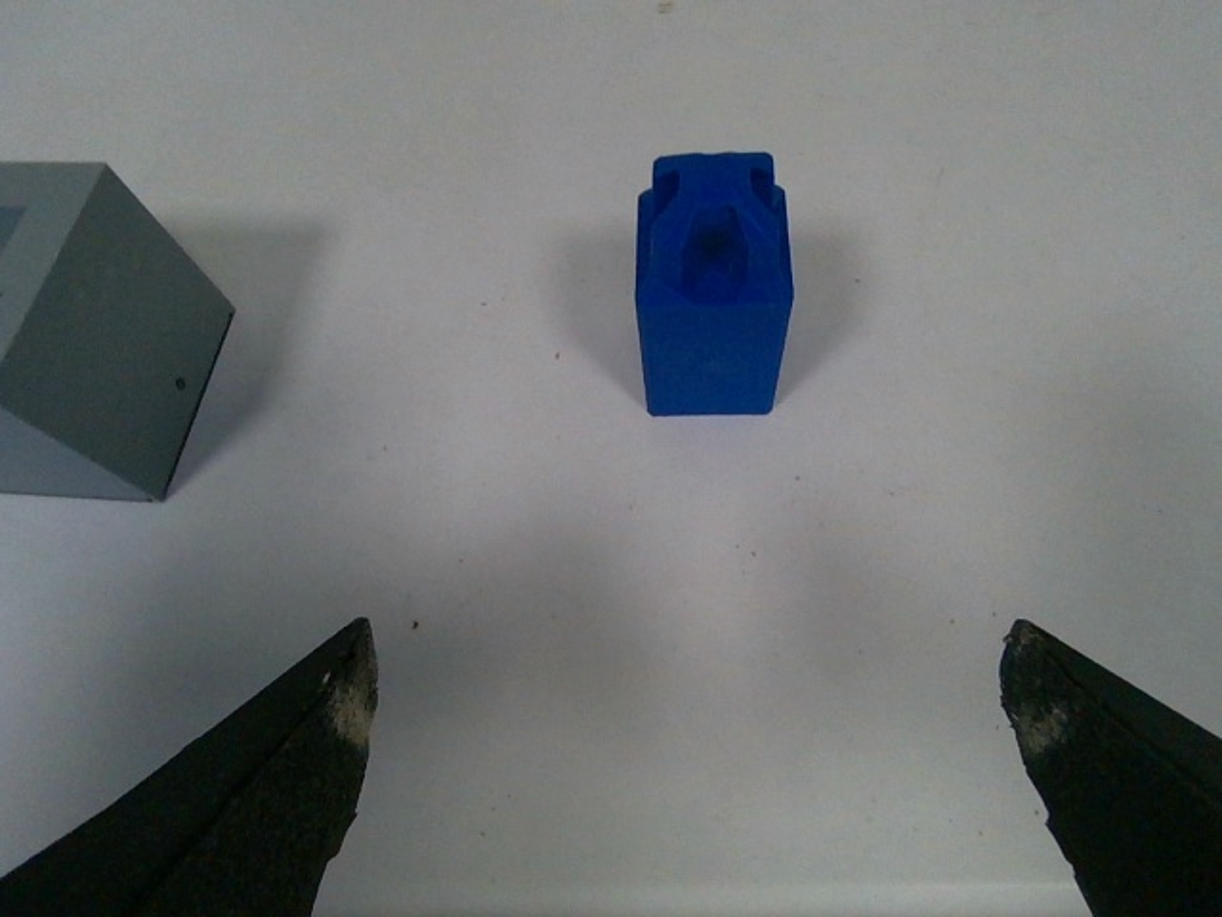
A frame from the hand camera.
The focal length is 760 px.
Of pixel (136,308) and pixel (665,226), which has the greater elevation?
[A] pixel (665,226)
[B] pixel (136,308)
[A]
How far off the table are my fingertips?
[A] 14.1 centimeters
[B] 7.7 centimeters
[A]
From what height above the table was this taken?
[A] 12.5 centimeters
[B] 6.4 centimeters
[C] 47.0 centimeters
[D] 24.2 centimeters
[D]
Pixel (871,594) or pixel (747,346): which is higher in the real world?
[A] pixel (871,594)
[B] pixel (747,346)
[B]
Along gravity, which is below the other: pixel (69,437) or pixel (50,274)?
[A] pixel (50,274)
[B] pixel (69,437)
[B]
